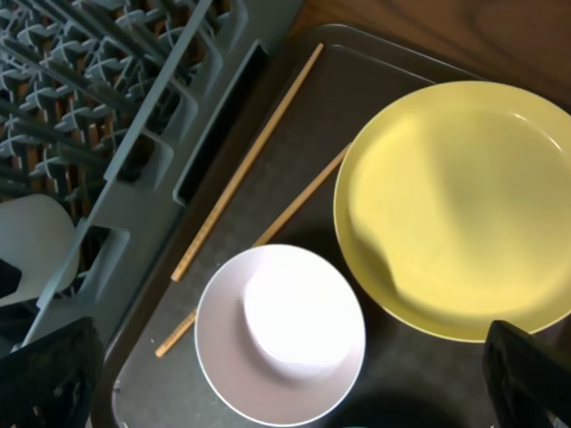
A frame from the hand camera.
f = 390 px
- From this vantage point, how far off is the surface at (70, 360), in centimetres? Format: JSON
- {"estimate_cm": 8.3}
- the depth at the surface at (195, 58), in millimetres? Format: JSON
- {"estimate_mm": 288}
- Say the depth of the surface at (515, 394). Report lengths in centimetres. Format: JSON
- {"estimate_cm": 8.2}
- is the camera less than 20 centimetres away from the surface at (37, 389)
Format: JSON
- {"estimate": true}
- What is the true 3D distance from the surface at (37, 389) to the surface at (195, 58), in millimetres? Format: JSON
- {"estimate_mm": 262}
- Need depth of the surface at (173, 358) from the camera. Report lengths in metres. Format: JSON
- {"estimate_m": 0.325}
